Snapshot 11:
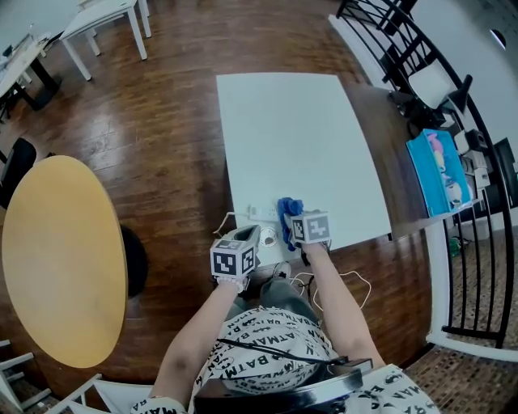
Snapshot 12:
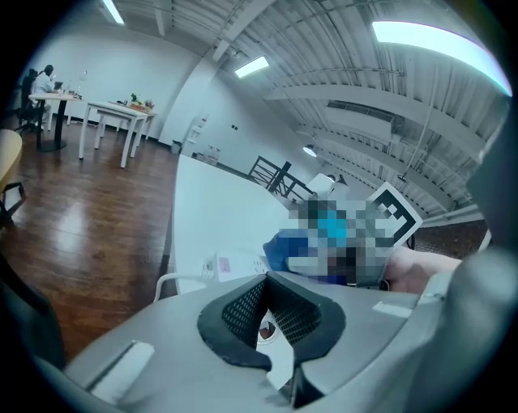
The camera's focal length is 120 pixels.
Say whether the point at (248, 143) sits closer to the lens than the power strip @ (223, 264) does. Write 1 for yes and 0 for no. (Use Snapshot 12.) 0
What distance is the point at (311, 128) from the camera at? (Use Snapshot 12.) 3.56 meters.
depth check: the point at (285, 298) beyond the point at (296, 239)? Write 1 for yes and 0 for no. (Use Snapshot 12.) 0
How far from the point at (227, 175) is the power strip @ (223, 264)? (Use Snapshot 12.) 0.53 meters.
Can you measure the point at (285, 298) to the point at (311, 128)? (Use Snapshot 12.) 4.76 meters.
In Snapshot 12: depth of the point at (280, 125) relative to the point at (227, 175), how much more 3.09 meters.
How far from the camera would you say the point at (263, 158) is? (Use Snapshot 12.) 2.85 meters.
